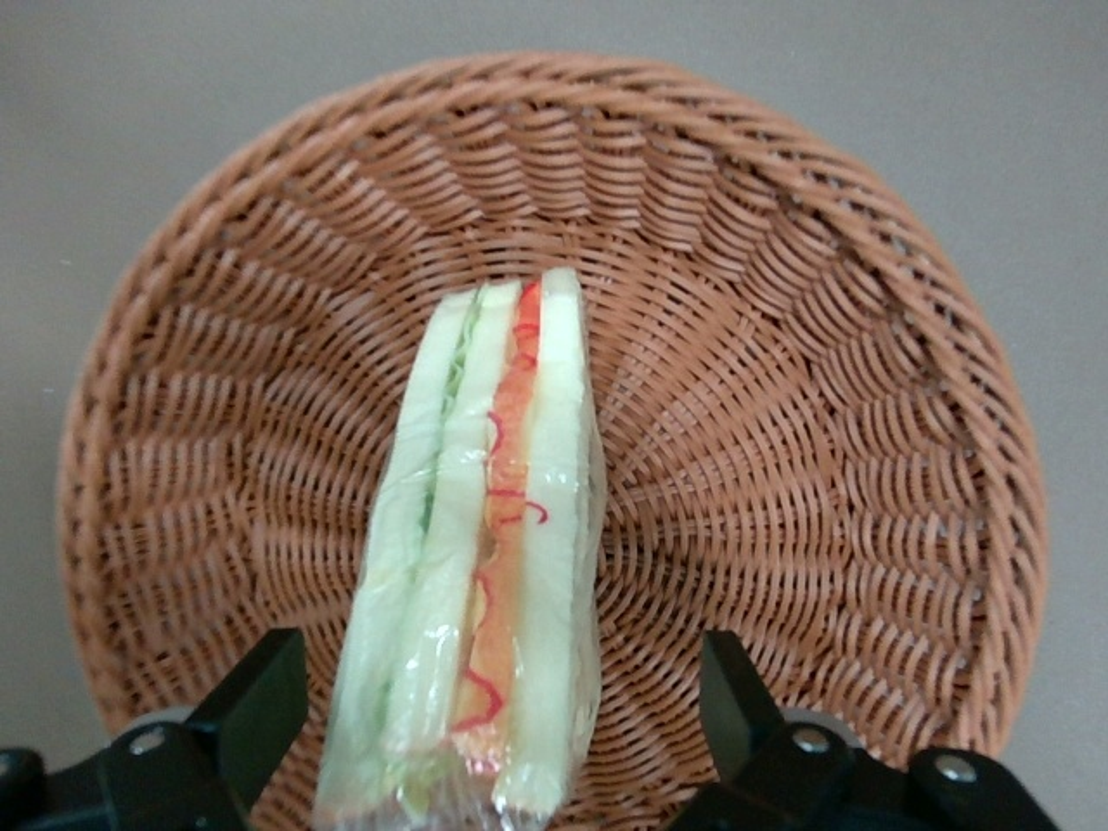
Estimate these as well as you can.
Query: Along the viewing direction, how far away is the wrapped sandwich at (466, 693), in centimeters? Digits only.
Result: 13.1
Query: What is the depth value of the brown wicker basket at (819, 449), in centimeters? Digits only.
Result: 22.7
